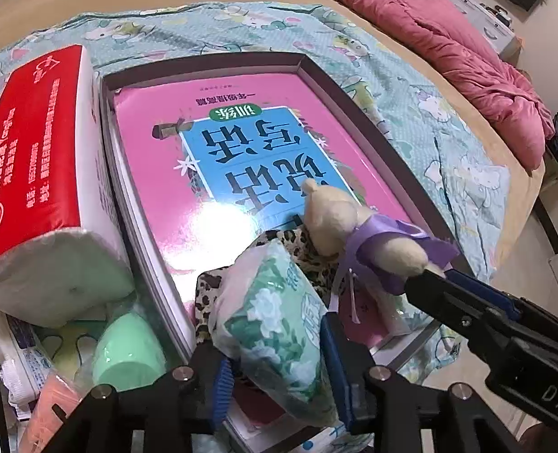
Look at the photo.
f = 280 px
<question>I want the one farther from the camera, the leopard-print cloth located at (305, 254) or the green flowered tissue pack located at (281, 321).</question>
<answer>leopard-print cloth</answer>
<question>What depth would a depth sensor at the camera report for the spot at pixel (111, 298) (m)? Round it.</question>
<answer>0.14</answer>
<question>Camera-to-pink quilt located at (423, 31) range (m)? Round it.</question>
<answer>0.50</answer>
